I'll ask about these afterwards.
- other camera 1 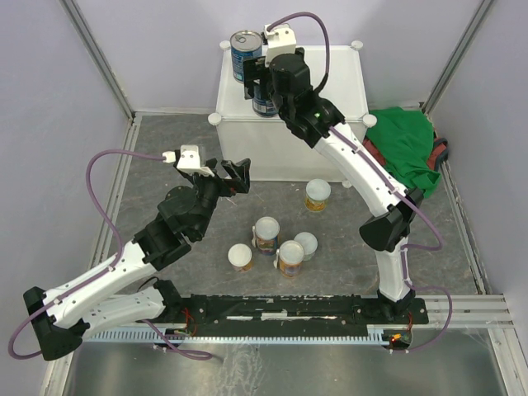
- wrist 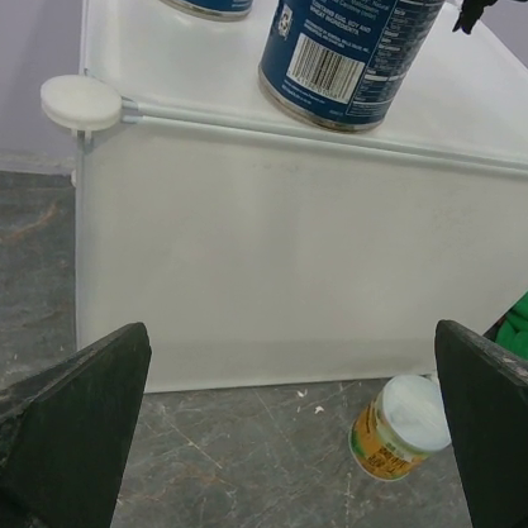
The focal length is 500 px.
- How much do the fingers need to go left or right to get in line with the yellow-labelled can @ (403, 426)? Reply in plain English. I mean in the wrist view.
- Measured sideways from the fingers, the position of the yellow-labelled can @ (403, 426) is 98 mm right.
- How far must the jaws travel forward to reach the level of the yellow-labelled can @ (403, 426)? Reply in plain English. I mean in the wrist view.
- The gripper's remaining advance to be level with the yellow-labelled can @ (403, 426) is 92 mm.
